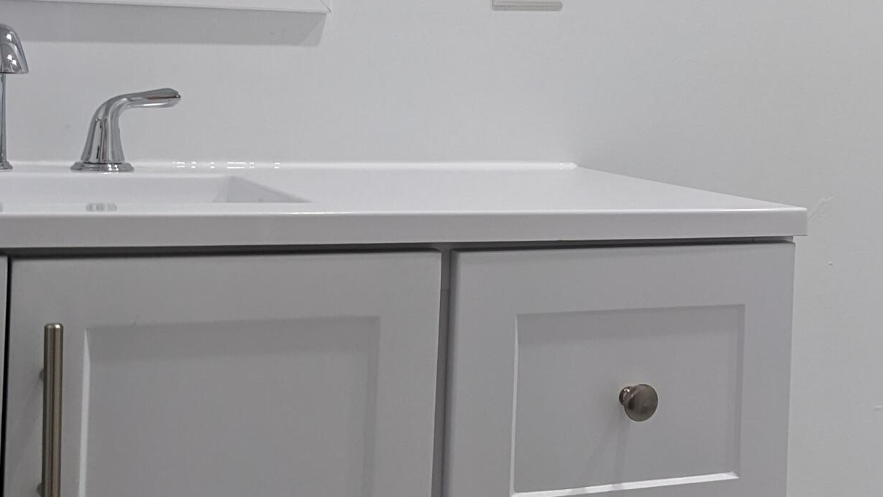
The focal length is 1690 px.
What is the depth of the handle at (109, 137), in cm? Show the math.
Edge pixels: (74, 169), (178, 92)
Real size ≈ 11.7 cm
Size in the image = √((178 - 74)² + (169 - 92)²) = 129 px
Distance = focal length × real size / size in the image = 1690 × 11.7 / 129 = 153.3 cm
